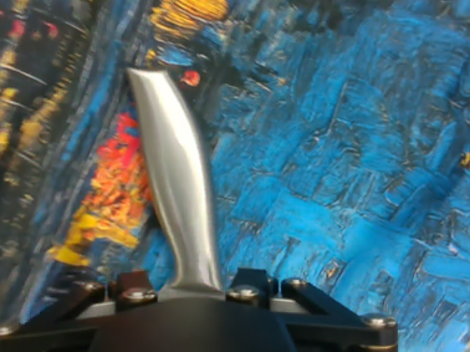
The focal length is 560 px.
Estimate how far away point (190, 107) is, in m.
0.290
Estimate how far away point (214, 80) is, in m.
0.290
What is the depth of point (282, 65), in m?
0.290
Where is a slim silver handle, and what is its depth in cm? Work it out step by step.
Pixel: (175, 157)
Edge pixels: (152, 186), (209, 177)
Size in pixels = √((209 − 152)² + (186 − 177)²) = 58 px
Actual size ≈ 2.7 cm
Depth = focal length × actual size ÷ size in pixels = 560 × 2.7 ÷ 58 = 26.1 cm
